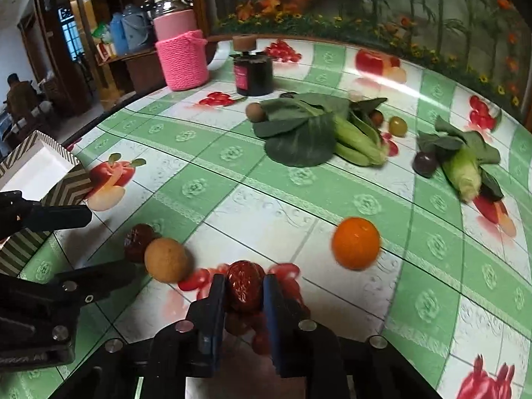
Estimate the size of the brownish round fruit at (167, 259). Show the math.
Physical size ≈ 2.6 cm
Endpoints: (167, 238), (167, 283)
Size in the image = 283 - 238 = 45 px
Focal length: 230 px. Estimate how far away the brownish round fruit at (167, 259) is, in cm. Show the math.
Distance = focal length × physical size / size in the image = 230 × 2.6 / 45 = 13.3 cm
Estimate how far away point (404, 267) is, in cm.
12.4
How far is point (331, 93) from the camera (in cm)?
29.4
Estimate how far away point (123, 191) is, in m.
0.196
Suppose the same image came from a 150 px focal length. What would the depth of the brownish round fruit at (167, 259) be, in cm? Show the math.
Distance = focal length × physical size / size in the image = 150 × 2.6 / 45 = 8.7 cm
